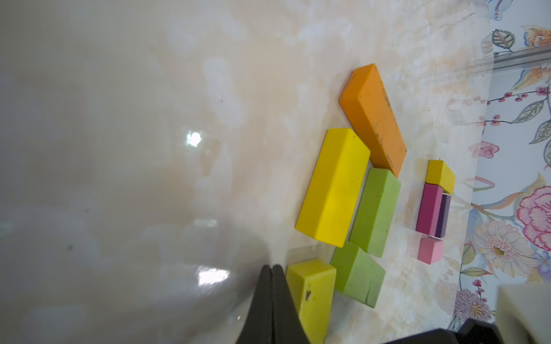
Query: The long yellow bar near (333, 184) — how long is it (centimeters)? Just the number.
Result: 5.9
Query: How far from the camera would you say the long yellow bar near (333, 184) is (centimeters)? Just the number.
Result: 10.2
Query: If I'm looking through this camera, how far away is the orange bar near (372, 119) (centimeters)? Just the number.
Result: 12.2
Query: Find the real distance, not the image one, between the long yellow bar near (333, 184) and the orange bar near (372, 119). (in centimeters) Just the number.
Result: 5.2
